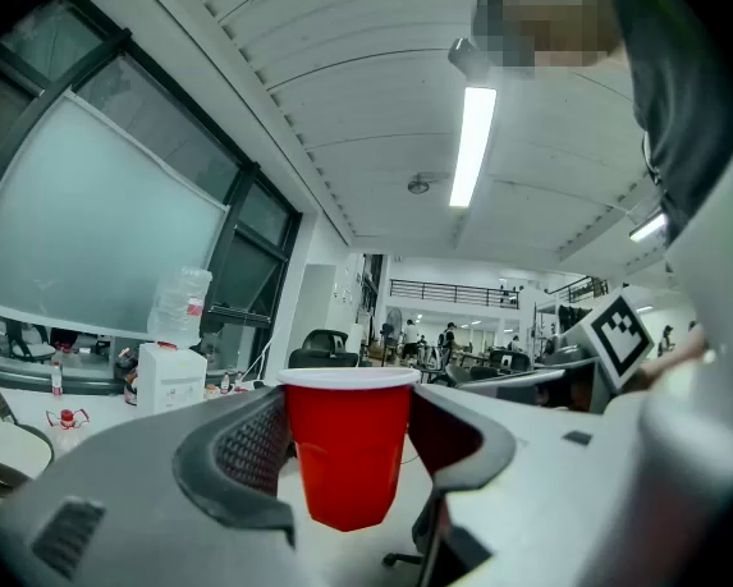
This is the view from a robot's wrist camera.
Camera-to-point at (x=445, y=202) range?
228 centimeters.

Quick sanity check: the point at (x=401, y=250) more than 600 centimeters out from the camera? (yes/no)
No.

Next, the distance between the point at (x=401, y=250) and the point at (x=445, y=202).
122 centimeters.

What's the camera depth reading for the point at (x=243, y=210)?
167 centimeters.

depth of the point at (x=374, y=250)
346 centimeters.

